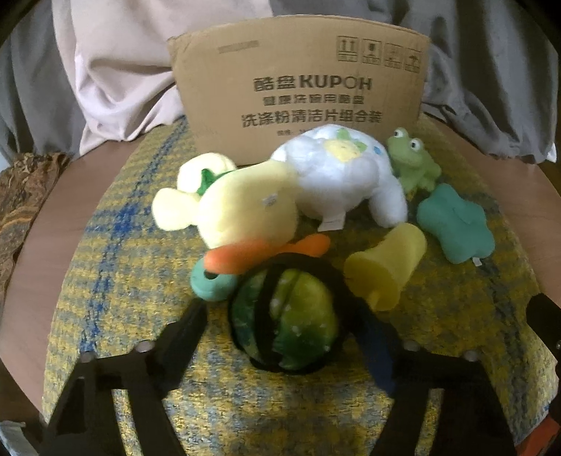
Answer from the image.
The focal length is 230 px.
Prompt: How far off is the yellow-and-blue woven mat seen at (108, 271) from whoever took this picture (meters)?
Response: 0.167 meters

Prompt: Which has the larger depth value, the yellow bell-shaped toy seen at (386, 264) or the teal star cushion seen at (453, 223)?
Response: The teal star cushion

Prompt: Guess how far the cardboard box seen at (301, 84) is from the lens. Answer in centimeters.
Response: 16.6 centimeters

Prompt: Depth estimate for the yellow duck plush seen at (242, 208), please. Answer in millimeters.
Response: 118 millimeters

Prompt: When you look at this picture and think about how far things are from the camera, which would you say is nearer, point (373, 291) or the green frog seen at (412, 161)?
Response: Point (373, 291)

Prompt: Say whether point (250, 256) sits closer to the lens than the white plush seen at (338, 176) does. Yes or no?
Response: Yes

